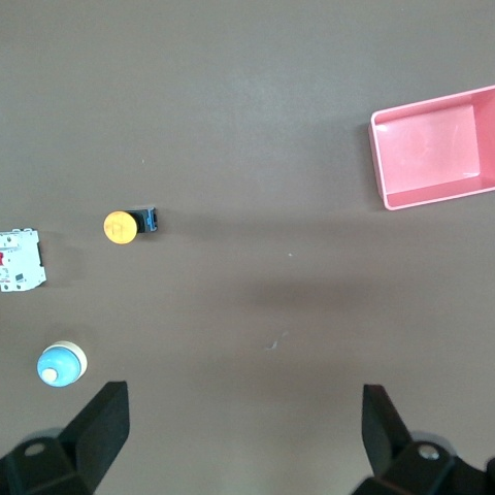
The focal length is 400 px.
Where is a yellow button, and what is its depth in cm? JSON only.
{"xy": [121, 227], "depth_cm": 46.5}
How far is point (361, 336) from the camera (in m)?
0.56
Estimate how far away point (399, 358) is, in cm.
56.3
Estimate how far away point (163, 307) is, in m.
0.57
